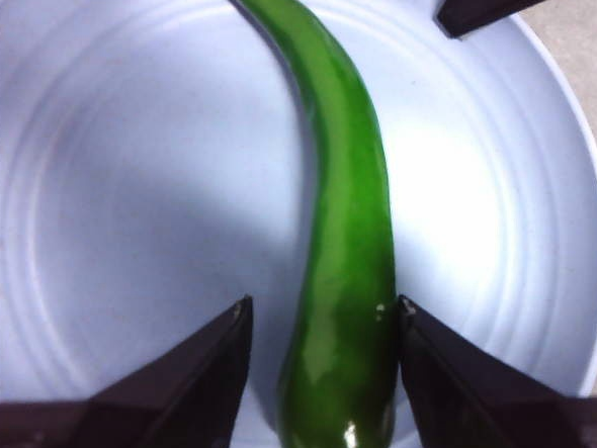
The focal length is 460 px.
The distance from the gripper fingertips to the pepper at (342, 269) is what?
13 mm
